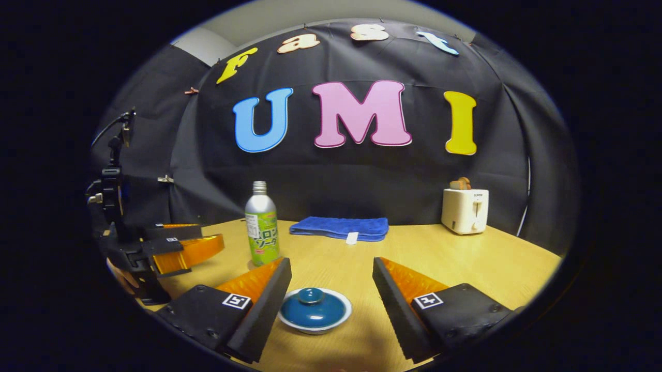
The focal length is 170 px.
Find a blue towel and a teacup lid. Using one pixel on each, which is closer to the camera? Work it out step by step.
Blue towel: at (334, 228), depth ≈ 62.9 cm
Teacup lid: at (313, 309), depth ≈ 11.3 cm
Depths: 11.3 < 62.9
Closer: teacup lid
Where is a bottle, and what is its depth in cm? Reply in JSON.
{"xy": [260, 207], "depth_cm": 27.9}
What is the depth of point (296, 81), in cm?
58.8
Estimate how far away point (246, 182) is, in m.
0.761
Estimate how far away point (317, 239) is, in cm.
54.6
